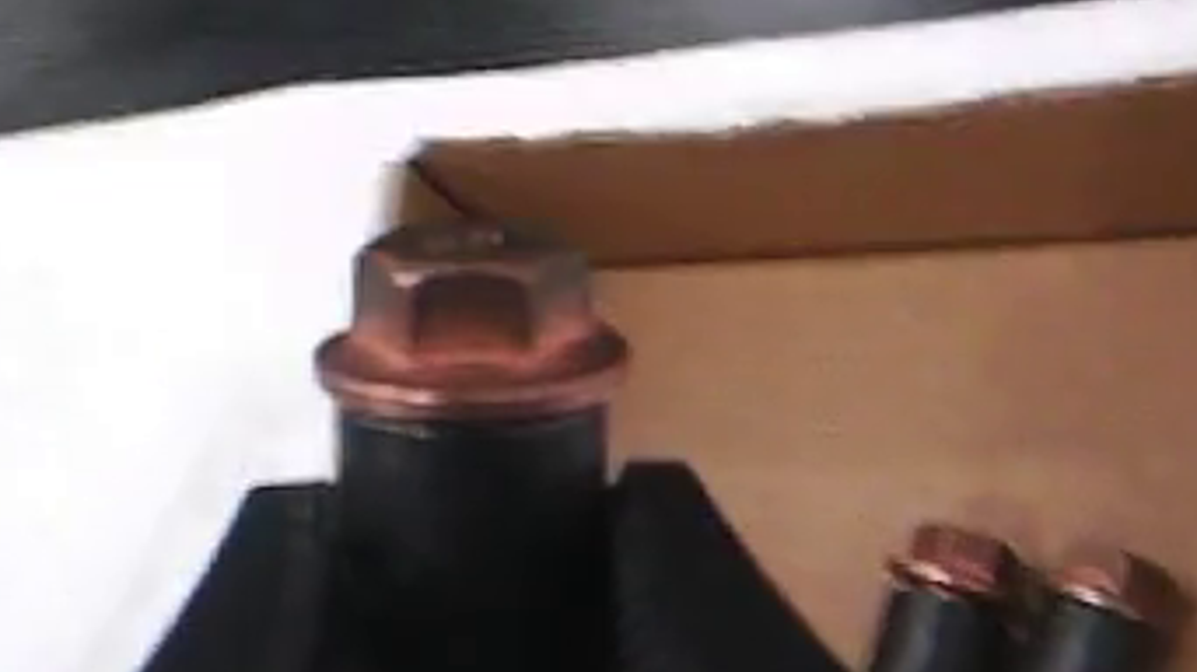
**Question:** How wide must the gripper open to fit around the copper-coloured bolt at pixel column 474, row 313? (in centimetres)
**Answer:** about 1.6 centimetres

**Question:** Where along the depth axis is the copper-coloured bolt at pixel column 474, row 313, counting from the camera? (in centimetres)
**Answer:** about 10.7 centimetres

